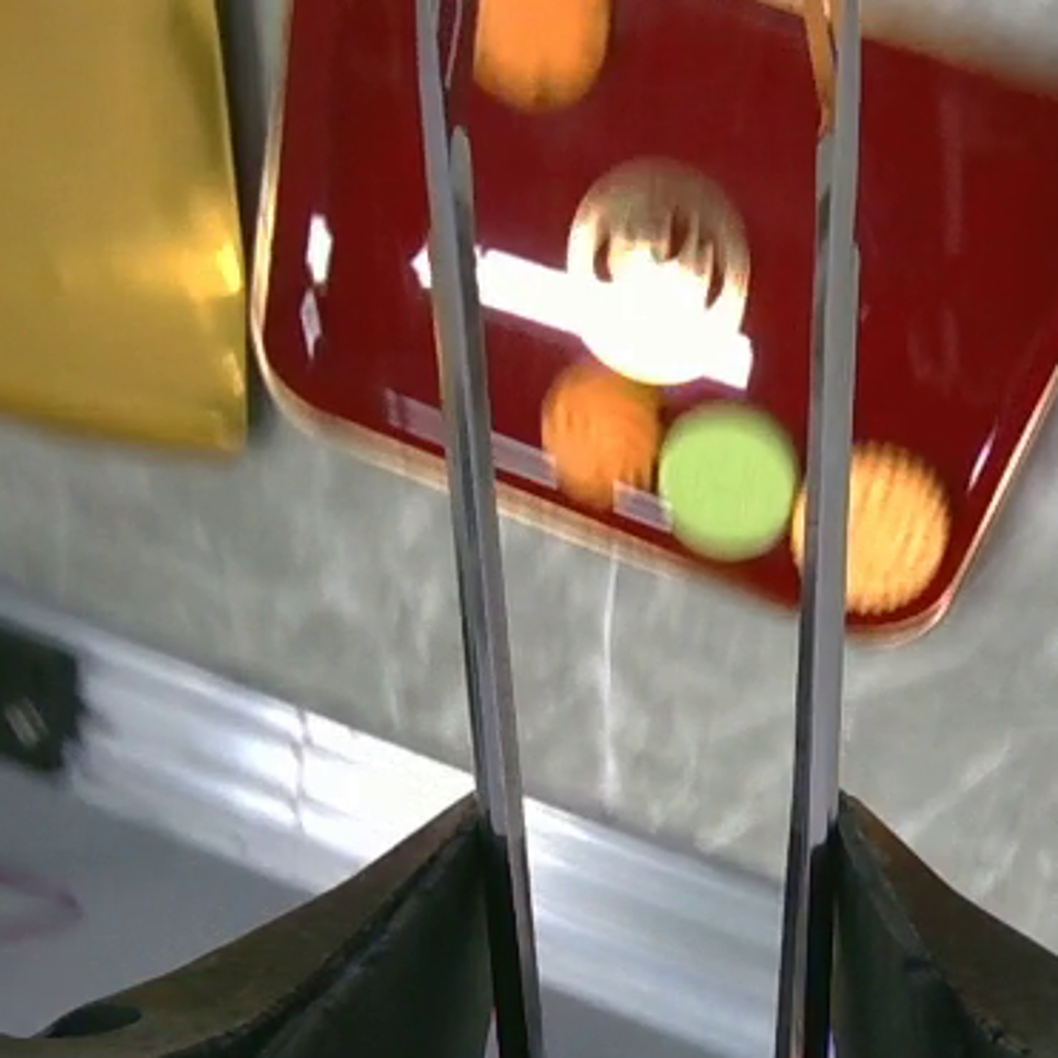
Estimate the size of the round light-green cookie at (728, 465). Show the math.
Physical size ≈ 4.9 cm
Edges: (728, 403), (728, 560)
Size in the image = 560 - 403 = 157 px
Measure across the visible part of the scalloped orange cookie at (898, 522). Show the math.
Physical size ≈ 4.8 cm
Edges: (898, 449), (898, 605)
Size in the image = 605 - 449 = 156 px
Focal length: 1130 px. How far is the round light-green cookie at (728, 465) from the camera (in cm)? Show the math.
Distance from the camera = focal length · physical size / size in the image = 1130 · 4.9 / 157 = 35.3 cm
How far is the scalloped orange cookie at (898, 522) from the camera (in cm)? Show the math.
Distance from the camera = focal length · physical size / size in the image = 1130 · 4.8 / 156 = 34.8 cm
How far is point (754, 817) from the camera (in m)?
0.426
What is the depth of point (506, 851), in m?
0.141
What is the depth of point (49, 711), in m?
0.485
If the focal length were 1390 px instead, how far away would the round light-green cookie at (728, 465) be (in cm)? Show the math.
Distance from the camera = focal length · physical size / size in the image = 1390 · 4.9 / 157 = 43.4 cm
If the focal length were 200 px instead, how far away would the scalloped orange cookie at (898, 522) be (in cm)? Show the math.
Distance from the camera = focal length · physical size / size in the image = 200 · 4.8 / 156 = 6.2 cm
